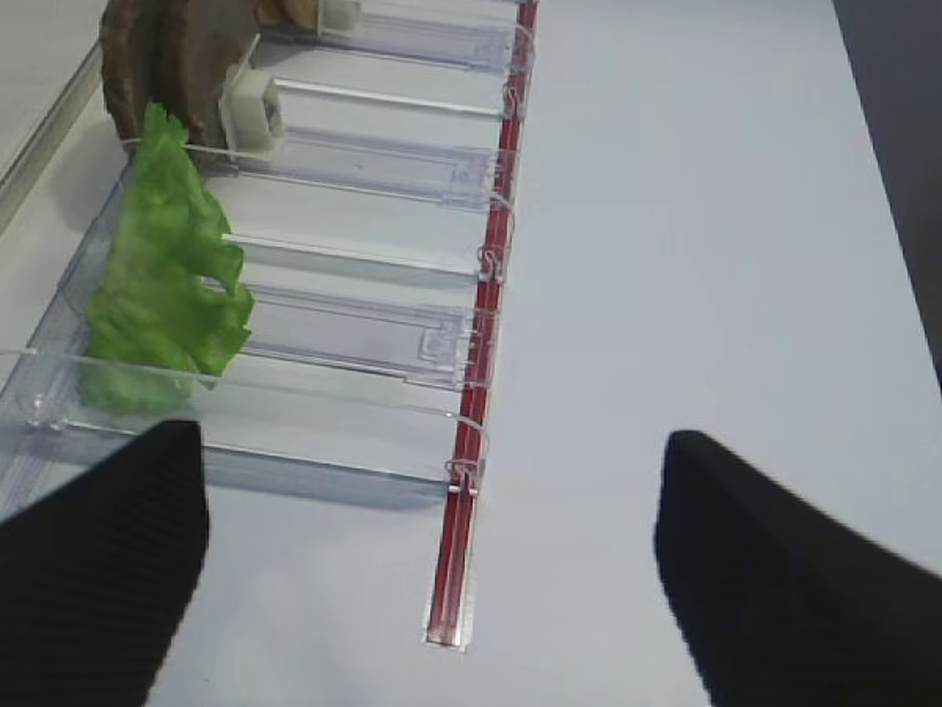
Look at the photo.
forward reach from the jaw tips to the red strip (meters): 0.14
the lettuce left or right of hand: left
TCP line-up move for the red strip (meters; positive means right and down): (+0.01, +0.11)
